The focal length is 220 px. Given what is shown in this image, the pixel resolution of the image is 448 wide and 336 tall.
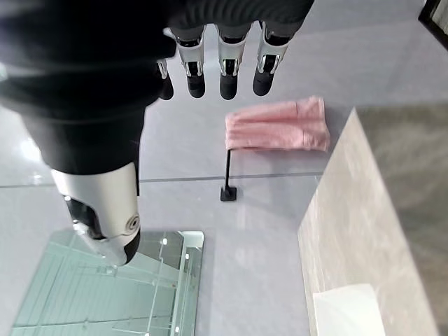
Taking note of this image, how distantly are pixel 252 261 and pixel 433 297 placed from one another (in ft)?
1.888

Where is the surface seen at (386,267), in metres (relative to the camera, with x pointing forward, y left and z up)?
(0.180, -0.139, -0.073)

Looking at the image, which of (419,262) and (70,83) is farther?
(419,262)

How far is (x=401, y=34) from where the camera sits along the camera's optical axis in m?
1.011

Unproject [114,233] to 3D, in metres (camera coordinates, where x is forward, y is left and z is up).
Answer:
(0.094, 0.042, -0.024)

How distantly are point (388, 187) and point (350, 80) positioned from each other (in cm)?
111.7

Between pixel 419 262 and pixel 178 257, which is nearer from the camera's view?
pixel 419 262

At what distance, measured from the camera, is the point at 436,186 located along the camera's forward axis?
0.539 feet

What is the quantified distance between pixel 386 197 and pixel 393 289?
0.071 meters

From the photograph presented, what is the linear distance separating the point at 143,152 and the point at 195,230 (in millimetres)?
486

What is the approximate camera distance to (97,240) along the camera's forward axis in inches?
3.76

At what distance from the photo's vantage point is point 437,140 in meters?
0.185

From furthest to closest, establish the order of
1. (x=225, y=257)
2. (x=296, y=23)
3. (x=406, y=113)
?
1. (x=225, y=257)
2. (x=406, y=113)
3. (x=296, y=23)

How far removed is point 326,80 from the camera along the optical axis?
1.084 metres

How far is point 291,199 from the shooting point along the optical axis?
2.500 feet

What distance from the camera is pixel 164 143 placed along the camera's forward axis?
3.420 feet

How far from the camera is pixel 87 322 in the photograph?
25.72 inches

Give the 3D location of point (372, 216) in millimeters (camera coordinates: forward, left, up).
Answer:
(199, -141, -34)

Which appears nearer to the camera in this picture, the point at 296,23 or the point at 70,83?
the point at 70,83

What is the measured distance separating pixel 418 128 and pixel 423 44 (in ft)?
4.275

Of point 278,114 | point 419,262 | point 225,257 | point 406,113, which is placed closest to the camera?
point 419,262

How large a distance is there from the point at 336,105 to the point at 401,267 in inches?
38.78

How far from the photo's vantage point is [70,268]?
2.532 feet
